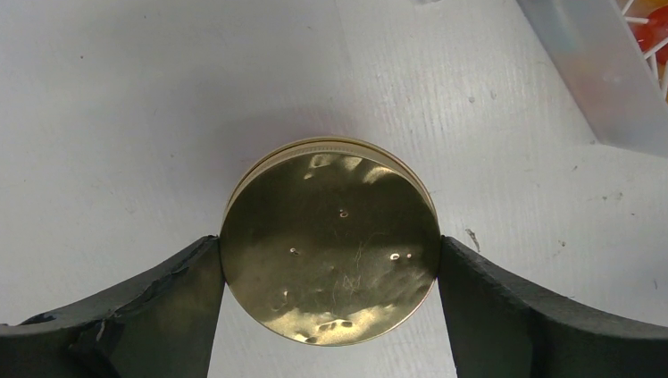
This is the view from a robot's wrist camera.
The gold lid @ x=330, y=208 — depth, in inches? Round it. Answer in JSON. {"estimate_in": 5}
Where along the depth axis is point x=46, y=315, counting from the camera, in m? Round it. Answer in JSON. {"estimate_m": 0.08}
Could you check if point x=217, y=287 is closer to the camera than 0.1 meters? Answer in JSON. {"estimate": false}
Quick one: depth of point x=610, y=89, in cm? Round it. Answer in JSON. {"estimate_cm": 18}
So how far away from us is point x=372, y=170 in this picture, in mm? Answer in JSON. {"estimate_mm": 128}
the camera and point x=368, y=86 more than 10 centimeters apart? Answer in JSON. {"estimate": true}
